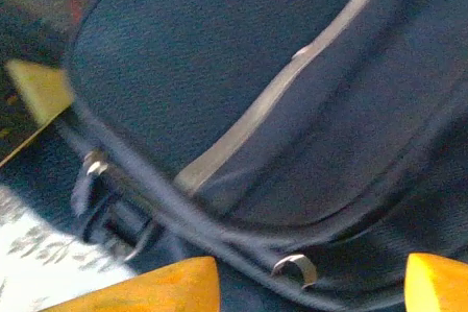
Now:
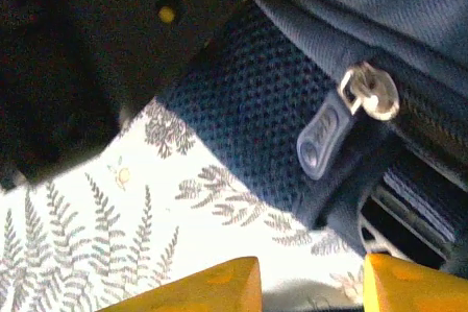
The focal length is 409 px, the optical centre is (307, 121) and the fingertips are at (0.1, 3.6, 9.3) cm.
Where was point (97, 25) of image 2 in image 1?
out of view
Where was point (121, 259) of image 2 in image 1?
out of view
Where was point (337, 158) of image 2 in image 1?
[90, 201]
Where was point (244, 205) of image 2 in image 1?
[58, 248]
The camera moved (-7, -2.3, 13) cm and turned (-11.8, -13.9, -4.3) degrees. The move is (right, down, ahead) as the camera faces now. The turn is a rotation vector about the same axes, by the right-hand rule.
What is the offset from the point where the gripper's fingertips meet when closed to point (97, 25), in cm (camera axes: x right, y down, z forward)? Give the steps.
Same point in image 1: out of view, so can't triangulate
Depth by eye ≈ 7.3 cm
Right of the camera = (x − centre x) × depth / focal length = (97 − 307) × 7.3 / 409 = -3.7 cm
Down from the camera = (y − centre y) × depth / focal length = (25 − 121) × 7.3 / 409 = -1.7 cm
From the fingertips = (right, down, depth) − fingertips = (-3.7, -1.7, 7.3) − (0.1, 3.6, 9.3) = (-3.8, -5.3, -2.0) cm
Between the fingers? no
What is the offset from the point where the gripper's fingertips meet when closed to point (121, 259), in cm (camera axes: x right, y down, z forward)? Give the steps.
Same point in image 1: out of view, so can't triangulate
Depth by eye ≈ 20.0 cm
Right of the camera = (x − centre x) × depth / focal length = (121 − 307) × 20.0 / 409 = -9.1 cm
Down from the camera = (y − centre y) × depth / focal length = (259 − 121) × 20.0 / 409 = 6.7 cm
From the fingertips = (right, down, depth) − fingertips = (-9.1, 6.7, 20.0) − (0.1, 3.6, 9.3) = (-9.2, 3.1, 10.7) cm
Between the fingers? no
